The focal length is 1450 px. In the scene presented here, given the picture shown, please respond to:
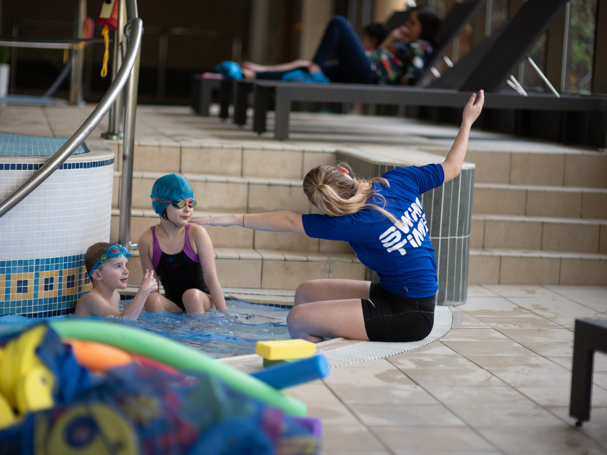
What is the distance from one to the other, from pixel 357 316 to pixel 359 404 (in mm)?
1542

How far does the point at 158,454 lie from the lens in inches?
121

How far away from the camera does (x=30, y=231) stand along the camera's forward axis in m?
6.95

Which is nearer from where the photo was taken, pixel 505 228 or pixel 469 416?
pixel 469 416

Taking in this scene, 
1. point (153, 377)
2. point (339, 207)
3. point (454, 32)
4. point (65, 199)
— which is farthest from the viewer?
point (454, 32)

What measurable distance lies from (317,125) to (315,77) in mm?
1196

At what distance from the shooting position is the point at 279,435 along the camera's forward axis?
3187 millimetres

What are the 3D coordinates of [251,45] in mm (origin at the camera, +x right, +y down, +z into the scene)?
(-1001, -3491, 27856)

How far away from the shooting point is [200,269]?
7.63 meters

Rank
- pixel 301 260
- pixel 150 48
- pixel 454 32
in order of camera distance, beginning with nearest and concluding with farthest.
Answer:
1. pixel 301 260
2. pixel 454 32
3. pixel 150 48

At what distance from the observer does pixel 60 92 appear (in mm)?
26470

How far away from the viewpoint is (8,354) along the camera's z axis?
365 cm

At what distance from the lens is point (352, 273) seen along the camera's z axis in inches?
340

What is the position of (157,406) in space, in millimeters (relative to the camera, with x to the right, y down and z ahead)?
(-320, 392, 3173)

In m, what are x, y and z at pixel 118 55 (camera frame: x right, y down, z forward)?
(-1.21, -1.13, 9.53)

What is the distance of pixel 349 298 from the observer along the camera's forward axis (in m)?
7.13

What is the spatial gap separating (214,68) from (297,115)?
851 cm

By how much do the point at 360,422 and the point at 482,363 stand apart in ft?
5.07

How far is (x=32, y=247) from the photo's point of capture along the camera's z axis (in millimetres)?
6988

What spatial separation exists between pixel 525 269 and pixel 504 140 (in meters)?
4.12

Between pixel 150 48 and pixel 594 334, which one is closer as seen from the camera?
pixel 594 334

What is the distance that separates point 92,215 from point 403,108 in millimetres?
13944

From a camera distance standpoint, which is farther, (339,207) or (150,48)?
(150,48)
